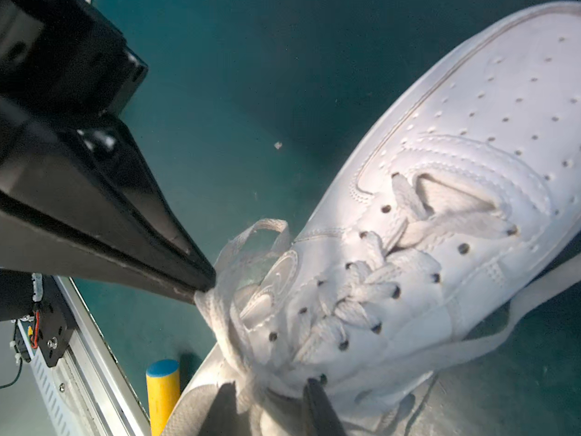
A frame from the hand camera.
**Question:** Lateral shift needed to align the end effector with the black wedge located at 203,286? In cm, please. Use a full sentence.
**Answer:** The side-to-side move that centers the gripper on the black wedge located at 203,286 is 2cm to the left.

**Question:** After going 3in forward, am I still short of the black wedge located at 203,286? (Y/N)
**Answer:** N

